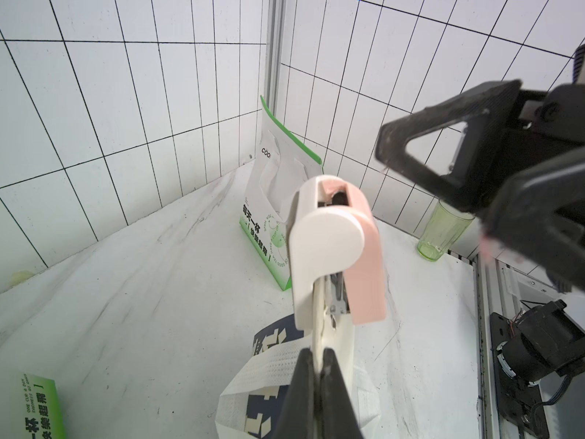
The direct distance between the spot at pixel (99, 94) and the receipt at (317, 322) works out to 0.499 metres.
Measured in 3D, the distance from the spot at pixel (149, 198) to the spot at pixel (82, 149) is 0.155 metres.
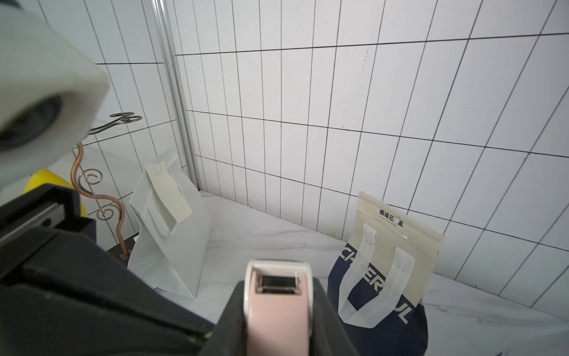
The direct distance between the spot at pixel (437, 149) and the spot at pixel (129, 108) works out to 0.778 metres.
Measured in 3D, the distance from the plain white bag at (172, 246) to the pink-and-white stapler at (278, 311) is 0.383 metres.
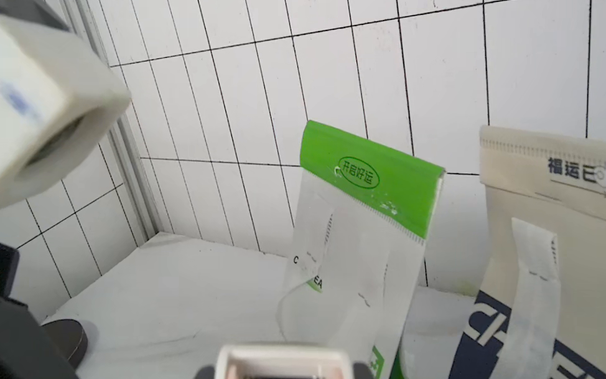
The direct distance between the spot at pixel (140, 313) and the spot at pixel (529, 204) works out to 0.521 metres.
Measured in 3D, the distance from the spot at pixel (194, 344) to the spot at pixel (351, 334) is 0.332 metres.
